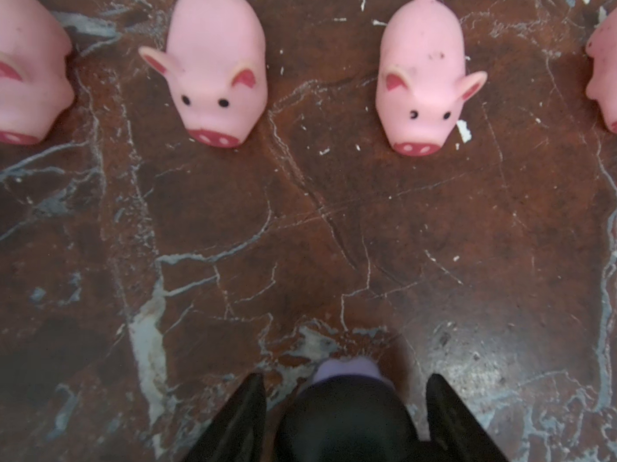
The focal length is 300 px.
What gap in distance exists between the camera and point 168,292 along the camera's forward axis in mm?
115

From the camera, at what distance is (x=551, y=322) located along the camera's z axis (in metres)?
0.104

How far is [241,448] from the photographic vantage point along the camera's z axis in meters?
0.082

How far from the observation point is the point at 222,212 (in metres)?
0.116

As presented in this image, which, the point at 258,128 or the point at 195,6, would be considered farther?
the point at 258,128

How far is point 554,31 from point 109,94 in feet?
0.604

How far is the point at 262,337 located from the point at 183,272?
0.036 meters

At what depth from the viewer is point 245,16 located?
0.322 ft

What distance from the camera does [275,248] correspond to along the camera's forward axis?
0.373 feet

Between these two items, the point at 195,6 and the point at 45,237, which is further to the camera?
the point at 45,237

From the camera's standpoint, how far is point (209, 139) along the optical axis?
0.108 meters

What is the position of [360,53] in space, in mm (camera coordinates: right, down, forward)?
(22, -68, 118)

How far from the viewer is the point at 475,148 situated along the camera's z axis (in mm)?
112

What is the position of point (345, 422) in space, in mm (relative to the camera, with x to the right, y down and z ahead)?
(9, 40, 68)

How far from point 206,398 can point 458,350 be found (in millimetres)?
92

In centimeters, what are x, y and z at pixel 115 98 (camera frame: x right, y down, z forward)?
(-7.1, -4.7, 12.2)

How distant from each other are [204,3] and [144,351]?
11.0 cm

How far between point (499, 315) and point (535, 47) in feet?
0.353

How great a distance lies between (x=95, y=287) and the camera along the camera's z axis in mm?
117
